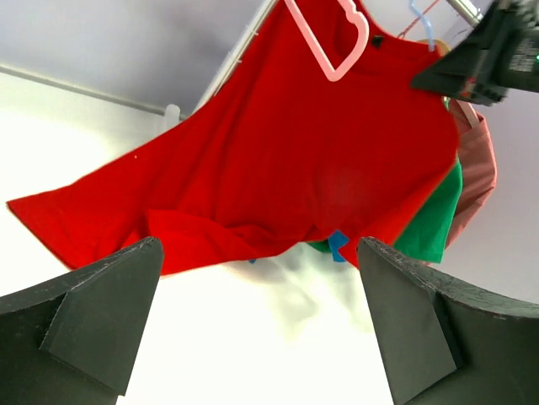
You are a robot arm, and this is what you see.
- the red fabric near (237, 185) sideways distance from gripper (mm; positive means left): +52
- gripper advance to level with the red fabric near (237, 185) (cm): 29.8
